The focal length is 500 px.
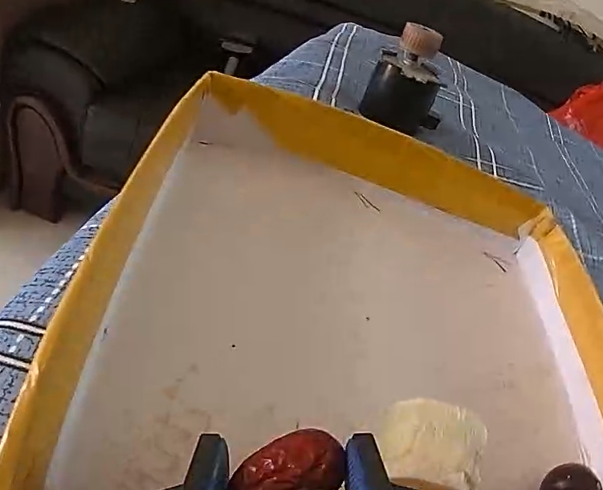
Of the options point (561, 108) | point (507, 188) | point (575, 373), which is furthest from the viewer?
point (561, 108)

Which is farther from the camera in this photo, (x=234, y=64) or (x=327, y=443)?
(x=234, y=64)

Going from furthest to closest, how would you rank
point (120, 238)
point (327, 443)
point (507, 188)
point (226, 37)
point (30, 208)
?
1. point (226, 37)
2. point (30, 208)
3. point (507, 188)
4. point (120, 238)
5. point (327, 443)

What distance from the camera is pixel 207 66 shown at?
4.516 ft

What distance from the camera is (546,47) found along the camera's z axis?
53.08 inches

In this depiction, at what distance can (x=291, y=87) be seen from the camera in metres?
0.388

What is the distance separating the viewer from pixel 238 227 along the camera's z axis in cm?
22.7

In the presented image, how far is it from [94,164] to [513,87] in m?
1.218

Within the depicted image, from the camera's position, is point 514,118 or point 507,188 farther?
point 514,118

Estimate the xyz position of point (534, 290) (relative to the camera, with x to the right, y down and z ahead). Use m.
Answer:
(0.145, 0.024, 0.283)

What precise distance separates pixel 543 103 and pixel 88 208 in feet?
4.498

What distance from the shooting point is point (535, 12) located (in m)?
1.426

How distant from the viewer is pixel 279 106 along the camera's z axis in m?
0.267

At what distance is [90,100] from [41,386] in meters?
1.111

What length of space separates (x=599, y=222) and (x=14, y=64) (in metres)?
1.254

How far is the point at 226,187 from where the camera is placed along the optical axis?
0.805 ft

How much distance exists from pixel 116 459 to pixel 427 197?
0.765ft

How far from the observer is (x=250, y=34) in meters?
1.411

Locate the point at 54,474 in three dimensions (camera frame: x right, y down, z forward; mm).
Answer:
(-69, 61, 113)

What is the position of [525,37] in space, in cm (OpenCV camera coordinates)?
(69.6, -67.5, 134.8)

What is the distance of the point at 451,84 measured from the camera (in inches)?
22.24

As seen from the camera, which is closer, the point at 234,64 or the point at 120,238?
the point at 120,238

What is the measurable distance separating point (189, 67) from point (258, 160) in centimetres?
121.5
